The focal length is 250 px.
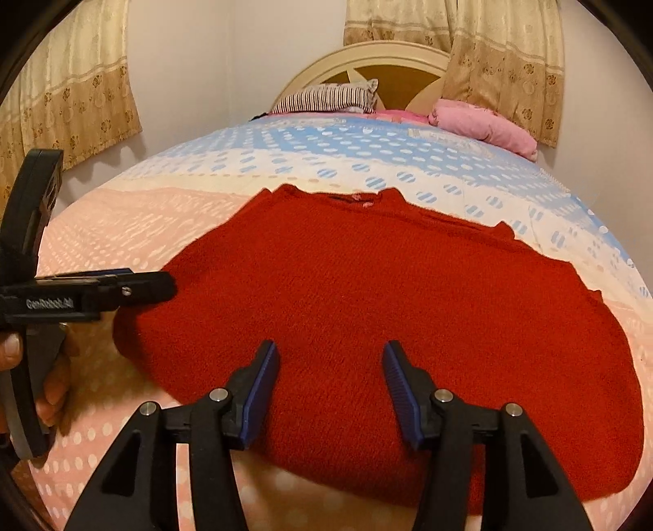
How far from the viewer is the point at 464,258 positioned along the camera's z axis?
0.193 metres

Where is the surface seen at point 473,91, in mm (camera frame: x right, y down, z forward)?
(885, -1165, 1017)

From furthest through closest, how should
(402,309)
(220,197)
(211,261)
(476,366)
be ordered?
(220,197), (211,261), (402,309), (476,366)

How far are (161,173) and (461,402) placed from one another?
2.129 feet

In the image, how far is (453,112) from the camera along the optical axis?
35.40 inches

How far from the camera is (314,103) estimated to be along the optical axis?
1249 millimetres

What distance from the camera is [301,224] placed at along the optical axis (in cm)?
22.0

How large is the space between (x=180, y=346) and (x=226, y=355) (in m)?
0.031

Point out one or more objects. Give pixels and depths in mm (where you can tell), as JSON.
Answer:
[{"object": "pink pillow", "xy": [482, 127], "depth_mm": 836}, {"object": "red knitted garment", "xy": [388, 311], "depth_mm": 149}, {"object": "striped pillow", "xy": [327, 98], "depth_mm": 1225}, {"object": "headboard", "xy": [367, 61]}]

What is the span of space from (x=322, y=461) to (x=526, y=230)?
1.184 feet

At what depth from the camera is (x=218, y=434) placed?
0.056 metres

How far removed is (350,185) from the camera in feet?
1.072

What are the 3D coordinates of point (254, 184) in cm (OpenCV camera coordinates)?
(-10.8, -14.1, 33.6)

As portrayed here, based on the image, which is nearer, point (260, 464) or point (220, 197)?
point (260, 464)

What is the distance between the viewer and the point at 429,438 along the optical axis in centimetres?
6.0

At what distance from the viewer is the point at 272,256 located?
18.5 cm

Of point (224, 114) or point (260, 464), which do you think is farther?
point (224, 114)

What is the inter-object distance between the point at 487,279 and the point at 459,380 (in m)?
0.100
